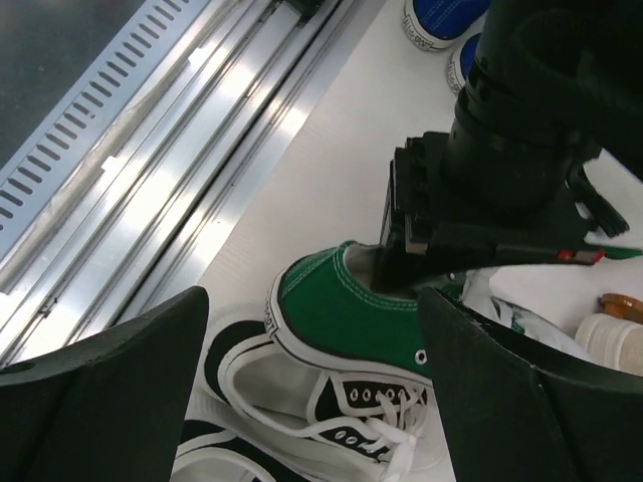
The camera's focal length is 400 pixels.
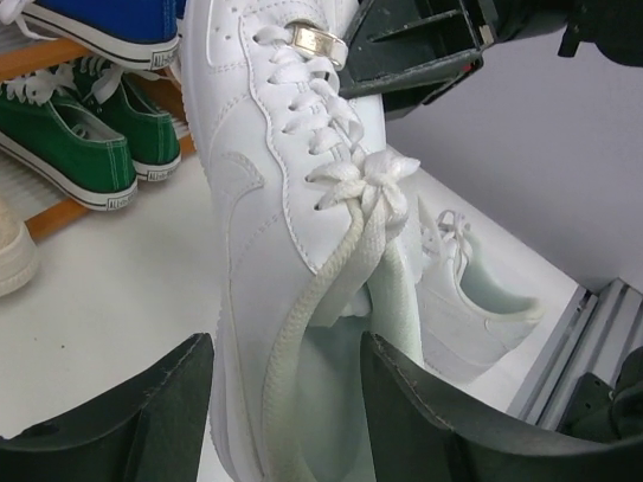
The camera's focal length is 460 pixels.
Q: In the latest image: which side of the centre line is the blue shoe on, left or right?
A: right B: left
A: B
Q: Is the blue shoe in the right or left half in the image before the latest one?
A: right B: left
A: A
